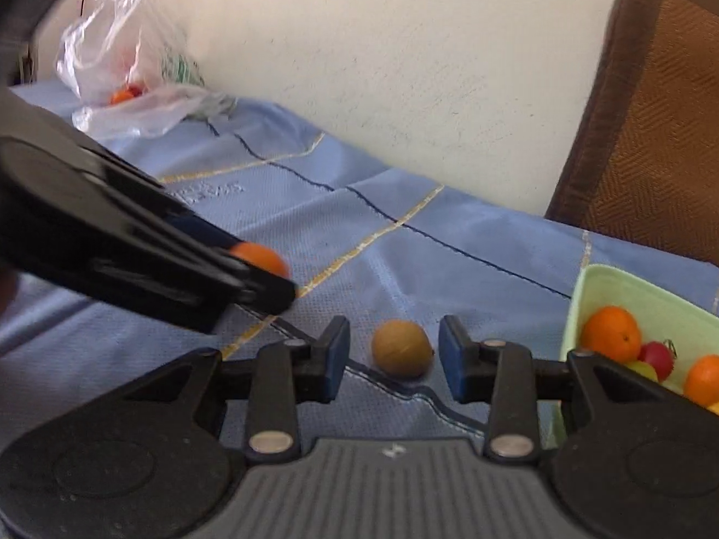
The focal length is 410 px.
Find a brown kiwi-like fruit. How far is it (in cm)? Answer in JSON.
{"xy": [401, 350], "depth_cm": 17.4}
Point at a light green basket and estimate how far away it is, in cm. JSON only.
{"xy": [663, 316], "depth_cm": 21.3}
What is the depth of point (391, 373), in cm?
17.6
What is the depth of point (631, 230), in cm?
34.3
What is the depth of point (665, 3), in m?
0.247
